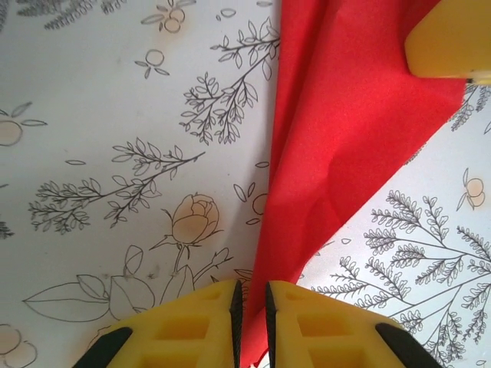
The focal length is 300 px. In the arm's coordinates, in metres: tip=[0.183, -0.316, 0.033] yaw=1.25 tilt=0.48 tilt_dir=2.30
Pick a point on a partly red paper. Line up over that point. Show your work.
Partly red paper: pixel (365, 114)
Going straight down, the gripper lands at: (240, 273)
Error right in the picture ~ 0.048 m
Error up in the picture ~ 0.060 m
Picture right, in the arm's axes = (cos(yaw), sin(yaw)) = (cos(1.25), sin(1.25)) = (0.315, 0.949)
Picture up, in the arm's axes = (-sin(yaw), cos(yaw)) = (-0.949, 0.315)
Move = error right * picture right + error up * picture up = 0.048 * (0.315, 0.949) + 0.060 * (-0.949, 0.315) = (-0.042, 0.064) m
Target = tip + move = (0.183, -0.316) + (-0.042, 0.064) = (0.141, -0.252) m
Distance to move = sqrt((-0.042)**2 + 0.064**2) = 0.077 m
Already lined up (within 0.02 m)? 0.077 >= 0.02, so no
